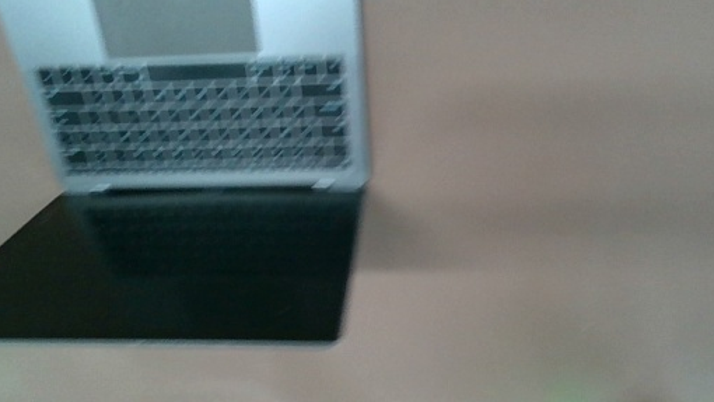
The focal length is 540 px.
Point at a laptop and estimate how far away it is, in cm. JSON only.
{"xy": [195, 62], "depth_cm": 46.1}
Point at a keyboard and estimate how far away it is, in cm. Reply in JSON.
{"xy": [254, 116], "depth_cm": 48.1}
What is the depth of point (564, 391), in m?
0.618
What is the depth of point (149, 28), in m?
0.451
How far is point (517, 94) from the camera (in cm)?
47.0
